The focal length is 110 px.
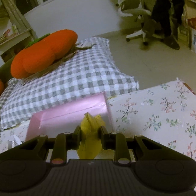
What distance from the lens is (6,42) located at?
904 millimetres

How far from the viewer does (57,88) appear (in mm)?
352

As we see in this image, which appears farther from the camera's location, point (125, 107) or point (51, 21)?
point (51, 21)

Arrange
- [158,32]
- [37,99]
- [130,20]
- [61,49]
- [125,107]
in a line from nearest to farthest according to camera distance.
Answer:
[125,107] → [37,99] → [61,49] → [158,32] → [130,20]

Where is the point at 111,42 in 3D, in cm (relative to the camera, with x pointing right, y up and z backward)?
(21.8, 86.5, -161.1)

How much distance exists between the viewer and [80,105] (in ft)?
1.08

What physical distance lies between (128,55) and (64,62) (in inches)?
37.05

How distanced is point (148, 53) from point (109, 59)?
0.95m

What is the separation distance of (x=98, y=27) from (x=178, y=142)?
2.07 m

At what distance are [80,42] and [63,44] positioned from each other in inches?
7.23

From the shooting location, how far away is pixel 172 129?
219 millimetres

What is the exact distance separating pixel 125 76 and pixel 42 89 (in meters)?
0.29

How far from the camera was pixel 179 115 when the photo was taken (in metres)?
0.24

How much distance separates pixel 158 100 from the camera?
0.29 m

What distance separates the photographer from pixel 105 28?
175.3 cm

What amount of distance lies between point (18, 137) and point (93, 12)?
2.04 m

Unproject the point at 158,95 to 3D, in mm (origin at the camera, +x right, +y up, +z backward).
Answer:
(181, 9, -301)

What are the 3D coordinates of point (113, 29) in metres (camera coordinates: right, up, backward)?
(0.309, 1.251, -1.783)

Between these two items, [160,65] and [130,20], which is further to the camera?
[130,20]

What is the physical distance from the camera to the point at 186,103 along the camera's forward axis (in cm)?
25.2

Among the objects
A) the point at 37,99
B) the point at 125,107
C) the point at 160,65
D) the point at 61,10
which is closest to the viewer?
the point at 125,107

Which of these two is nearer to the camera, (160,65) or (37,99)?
(37,99)

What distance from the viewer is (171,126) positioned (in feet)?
0.74
